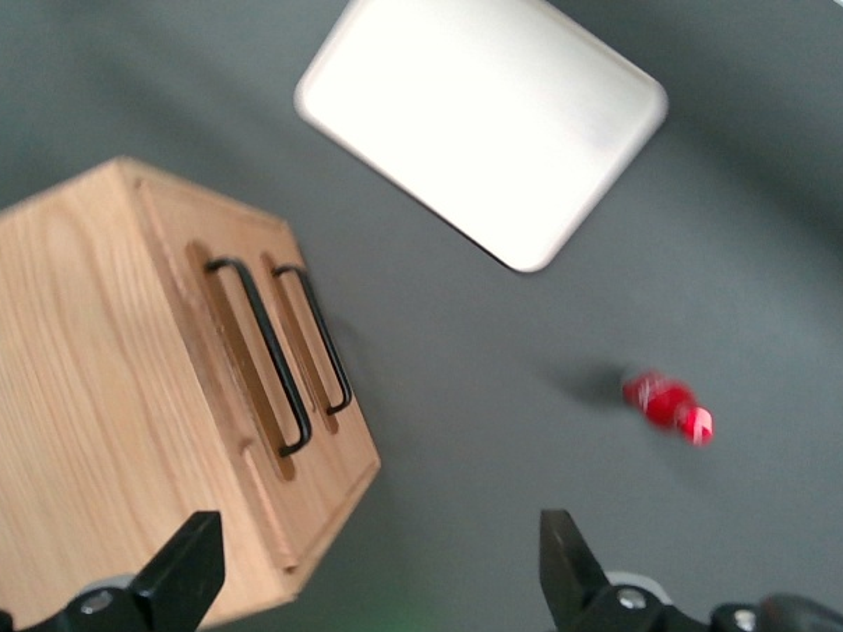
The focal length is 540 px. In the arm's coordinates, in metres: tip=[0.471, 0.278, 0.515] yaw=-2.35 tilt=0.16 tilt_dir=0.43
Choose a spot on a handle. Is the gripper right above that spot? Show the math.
Handle: at (225, 261)
Going straight down, the gripper lands at: (468, 346)
Offset right in the image ≈ -0.180 m
Offset up in the image ≈ 0.097 m
Image right, in the arm's axes = (cos(yaw), sin(yaw)) = (cos(-2.35), sin(-2.35)) = (-0.703, -0.711)
Image up, in the arm's axes = (-sin(yaw), cos(yaw)) = (0.711, -0.703)
Move = offset right × image right + offset up × image up = -0.180 × (-0.703, -0.711) + 0.097 × (0.711, -0.703) = (0.196, 0.060) m
Target = tip + move = (0.471, 0.278) + (0.196, 0.060) = (0.667, 0.338) m
Distance to move = √(0.196² + 0.060²) = 0.205 m
Lined up (within 0.02 m)? 0.205 ≥ 0.02, so no
